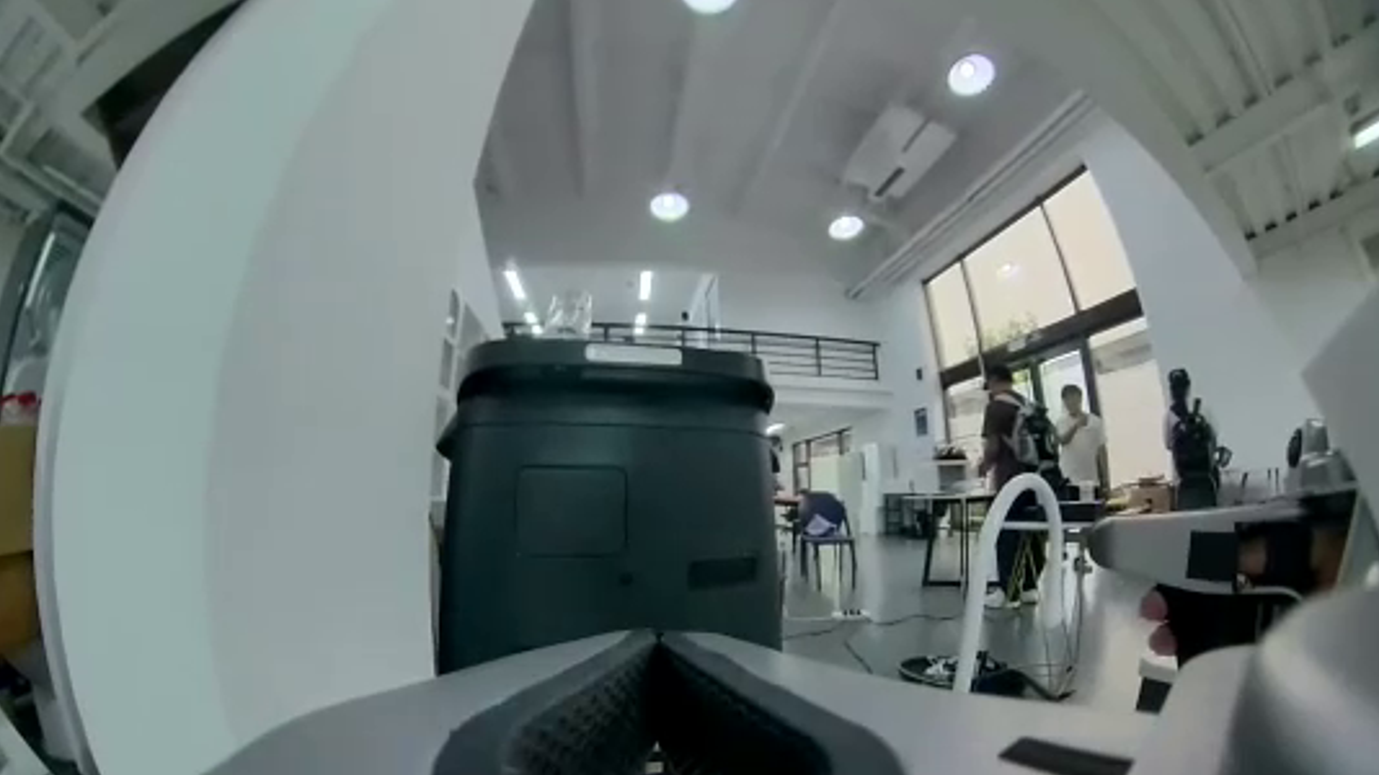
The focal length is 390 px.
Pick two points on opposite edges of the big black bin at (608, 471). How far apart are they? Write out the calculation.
Real size ≈ 48.9 cm
Opposite edges: (448, 505), (770, 505)
Apparent size = 770 - 448 = 322 px
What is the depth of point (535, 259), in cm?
544.3
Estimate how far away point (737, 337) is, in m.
6.023
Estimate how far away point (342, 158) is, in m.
0.174
